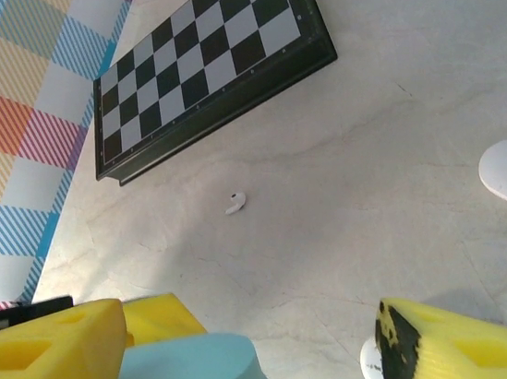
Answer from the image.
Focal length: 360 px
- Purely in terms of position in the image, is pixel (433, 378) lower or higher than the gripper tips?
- Lower
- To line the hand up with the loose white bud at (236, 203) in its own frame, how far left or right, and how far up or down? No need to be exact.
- Left 1 cm and down 12 cm
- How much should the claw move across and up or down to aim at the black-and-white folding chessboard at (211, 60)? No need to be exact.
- Left 4 cm and up 1 cm
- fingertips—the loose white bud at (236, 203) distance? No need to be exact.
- About 30 cm
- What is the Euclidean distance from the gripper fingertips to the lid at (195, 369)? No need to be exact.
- About 2 cm
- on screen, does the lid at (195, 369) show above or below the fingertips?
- Below
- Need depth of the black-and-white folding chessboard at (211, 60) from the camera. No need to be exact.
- About 43 cm
